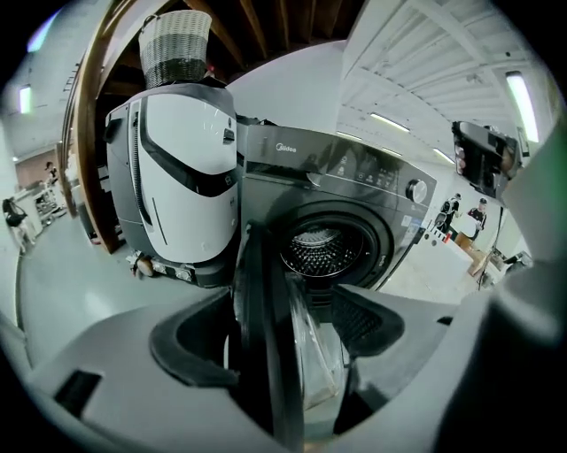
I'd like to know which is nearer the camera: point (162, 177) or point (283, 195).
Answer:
Point (283, 195).
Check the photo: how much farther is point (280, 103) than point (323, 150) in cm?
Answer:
100.4 cm.
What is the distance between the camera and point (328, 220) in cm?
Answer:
36.4 cm.
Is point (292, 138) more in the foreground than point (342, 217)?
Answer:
Yes.
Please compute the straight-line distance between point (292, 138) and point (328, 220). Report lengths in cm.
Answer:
23.2 cm.
